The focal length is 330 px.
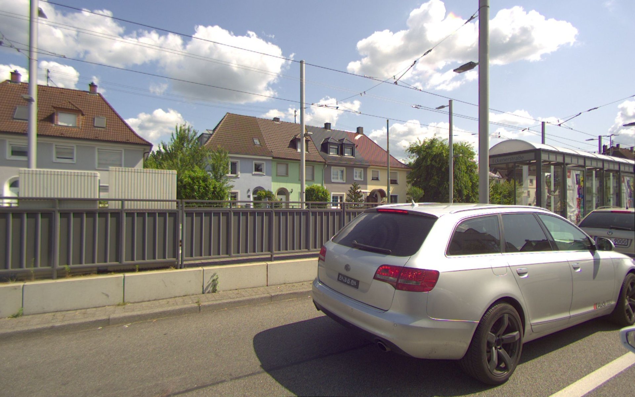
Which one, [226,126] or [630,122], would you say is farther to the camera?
[226,126]

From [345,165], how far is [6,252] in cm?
3507

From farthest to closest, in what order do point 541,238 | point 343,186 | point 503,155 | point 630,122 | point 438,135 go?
point 438,135, point 343,186, point 630,122, point 503,155, point 541,238

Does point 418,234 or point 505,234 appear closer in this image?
point 418,234

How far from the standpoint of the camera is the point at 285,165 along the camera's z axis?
3406 centimetres

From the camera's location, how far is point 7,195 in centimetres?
380

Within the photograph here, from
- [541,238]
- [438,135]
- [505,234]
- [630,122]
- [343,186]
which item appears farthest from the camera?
[438,135]

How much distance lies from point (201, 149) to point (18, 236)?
26.4m

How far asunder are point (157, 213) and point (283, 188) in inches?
1161

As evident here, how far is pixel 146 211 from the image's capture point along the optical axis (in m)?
4.54

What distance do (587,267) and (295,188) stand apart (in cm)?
3148

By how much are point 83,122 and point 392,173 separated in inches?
1276

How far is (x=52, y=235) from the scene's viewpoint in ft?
13.0

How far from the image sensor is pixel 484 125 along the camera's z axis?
28.3 ft

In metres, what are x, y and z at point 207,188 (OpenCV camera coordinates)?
(-8.56, -0.92, 24.89)

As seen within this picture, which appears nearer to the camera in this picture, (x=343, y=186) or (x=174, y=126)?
(x=174, y=126)

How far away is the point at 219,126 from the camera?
33.0 meters

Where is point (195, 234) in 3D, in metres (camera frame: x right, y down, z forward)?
(-1.84, 0.48, 4.82)

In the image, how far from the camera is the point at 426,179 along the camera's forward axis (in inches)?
1651

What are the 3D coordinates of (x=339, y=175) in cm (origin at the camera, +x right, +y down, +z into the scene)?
(225, -281, 3797)

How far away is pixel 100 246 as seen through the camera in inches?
167

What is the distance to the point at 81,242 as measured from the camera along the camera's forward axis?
13.6ft

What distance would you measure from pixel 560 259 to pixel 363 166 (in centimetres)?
3626
